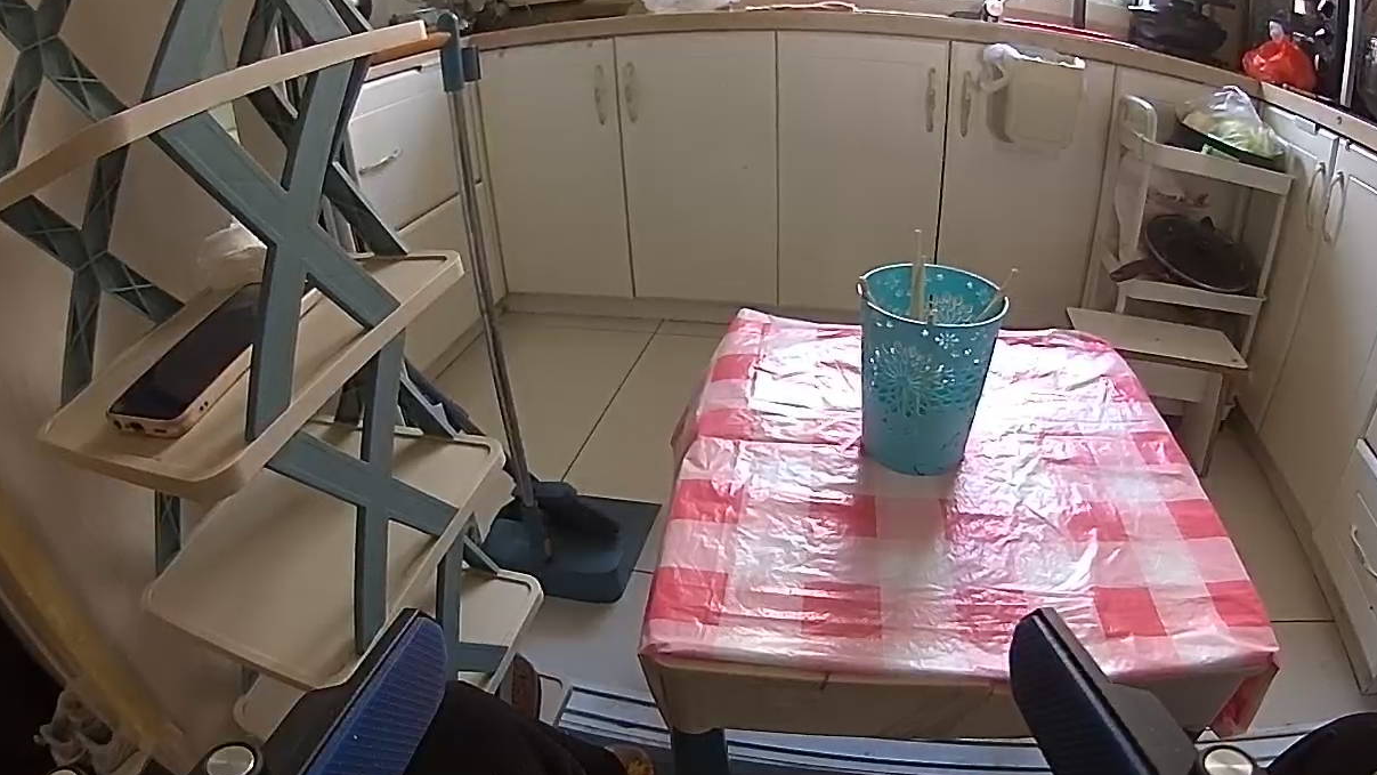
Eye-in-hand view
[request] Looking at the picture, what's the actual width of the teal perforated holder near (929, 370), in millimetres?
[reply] 108 millimetres
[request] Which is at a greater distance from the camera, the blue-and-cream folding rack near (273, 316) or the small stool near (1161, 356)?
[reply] the small stool
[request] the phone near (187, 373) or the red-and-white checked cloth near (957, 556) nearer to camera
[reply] the phone
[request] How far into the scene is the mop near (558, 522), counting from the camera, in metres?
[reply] 1.073 metres
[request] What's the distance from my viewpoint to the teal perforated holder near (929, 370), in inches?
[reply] 22.0 inches
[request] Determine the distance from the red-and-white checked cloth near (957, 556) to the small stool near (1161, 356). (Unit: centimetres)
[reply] 91.4 centimetres
